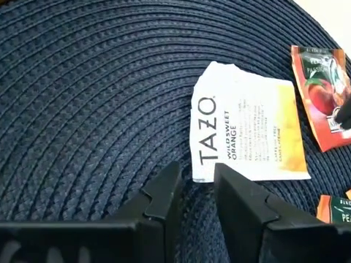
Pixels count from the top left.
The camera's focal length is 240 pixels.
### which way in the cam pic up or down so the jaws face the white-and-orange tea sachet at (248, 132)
Up

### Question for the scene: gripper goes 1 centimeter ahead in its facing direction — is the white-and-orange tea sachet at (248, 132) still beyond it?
Yep

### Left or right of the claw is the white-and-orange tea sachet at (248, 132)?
Right

